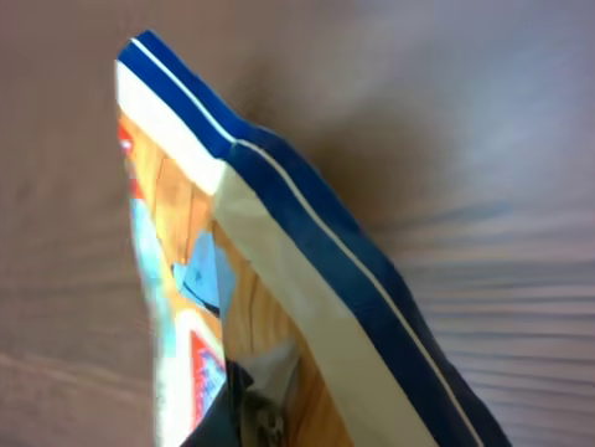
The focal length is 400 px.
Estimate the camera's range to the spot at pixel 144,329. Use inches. 9 in or so.
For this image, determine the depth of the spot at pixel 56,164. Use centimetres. About 24 cm from the camera.
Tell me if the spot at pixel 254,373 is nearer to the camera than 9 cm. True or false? True
